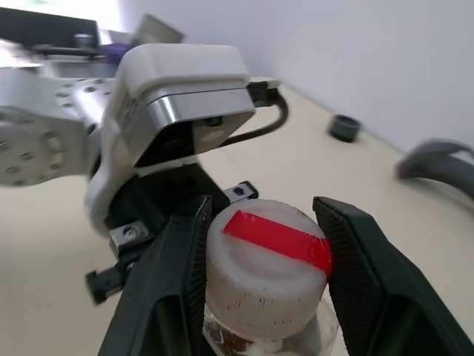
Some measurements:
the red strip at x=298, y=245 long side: 3.1 centimetres
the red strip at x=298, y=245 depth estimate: 8.2 centimetres
